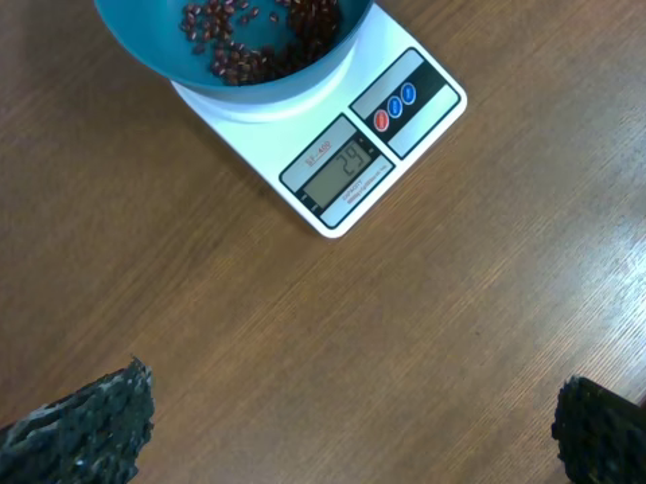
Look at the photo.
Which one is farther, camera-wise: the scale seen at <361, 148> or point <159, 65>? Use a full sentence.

For the scale seen at <361, 148> versus point <159, 65>, the deeper object is the scale seen at <361, 148>.

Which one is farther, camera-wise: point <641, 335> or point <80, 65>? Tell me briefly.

For point <641, 335> versus point <80, 65>, the deeper object is point <80, 65>.

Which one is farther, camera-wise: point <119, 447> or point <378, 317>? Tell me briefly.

For point <119, 447> versus point <378, 317>, the deeper object is point <378, 317>.

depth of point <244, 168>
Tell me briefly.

Measured from the camera, point <244, 168> is 34.2 centimeters away.

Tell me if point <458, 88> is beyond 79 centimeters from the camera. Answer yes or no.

No.

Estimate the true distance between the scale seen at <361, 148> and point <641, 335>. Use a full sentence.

The actual distance between the scale seen at <361, 148> and point <641, 335> is close to 25.4 centimeters.

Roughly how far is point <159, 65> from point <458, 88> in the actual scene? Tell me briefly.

From point <159, 65> to point <458, 88> it is 20.6 centimeters.

